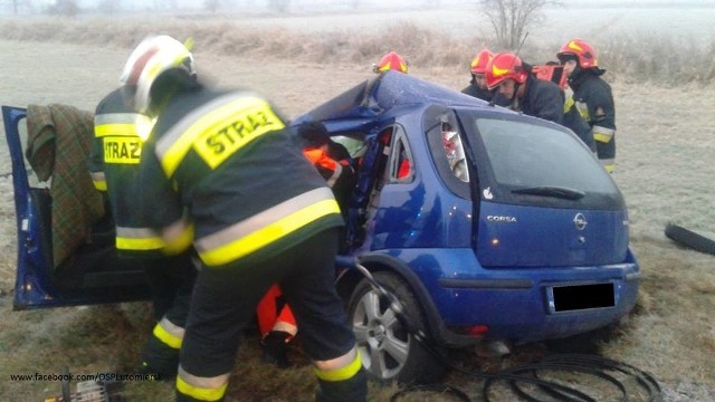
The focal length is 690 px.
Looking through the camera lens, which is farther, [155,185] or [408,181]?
[408,181]

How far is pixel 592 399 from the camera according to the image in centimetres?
330

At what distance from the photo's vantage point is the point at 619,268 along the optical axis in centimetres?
355

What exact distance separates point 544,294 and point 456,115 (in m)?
0.99

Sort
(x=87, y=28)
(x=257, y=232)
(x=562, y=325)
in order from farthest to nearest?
(x=87, y=28) → (x=562, y=325) → (x=257, y=232)

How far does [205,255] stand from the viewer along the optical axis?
92.9 inches

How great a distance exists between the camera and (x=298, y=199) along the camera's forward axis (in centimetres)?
240

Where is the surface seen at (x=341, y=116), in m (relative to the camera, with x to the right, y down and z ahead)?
(-0.10, -0.54, 4.37)

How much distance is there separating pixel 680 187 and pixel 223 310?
7.41 metres

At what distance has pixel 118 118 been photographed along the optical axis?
3.24 m

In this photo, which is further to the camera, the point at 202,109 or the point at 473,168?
the point at 473,168

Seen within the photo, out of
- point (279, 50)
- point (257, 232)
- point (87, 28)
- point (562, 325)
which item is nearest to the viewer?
point (257, 232)

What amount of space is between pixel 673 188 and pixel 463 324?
619cm

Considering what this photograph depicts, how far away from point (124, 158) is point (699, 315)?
3600mm

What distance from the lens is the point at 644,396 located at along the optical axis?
3430 mm

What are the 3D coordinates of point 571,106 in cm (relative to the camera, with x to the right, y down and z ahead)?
(189, -83, 605)

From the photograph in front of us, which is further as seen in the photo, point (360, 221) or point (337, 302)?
point (360, 221)

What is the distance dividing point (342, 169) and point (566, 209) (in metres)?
1.26

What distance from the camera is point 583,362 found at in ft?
12.1

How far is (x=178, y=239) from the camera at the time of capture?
2545 mm

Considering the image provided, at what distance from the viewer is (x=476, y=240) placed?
10.4 feet

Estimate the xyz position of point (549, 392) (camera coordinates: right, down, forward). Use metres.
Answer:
(0.95, 0.95, 3.40)

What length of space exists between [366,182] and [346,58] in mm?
20663
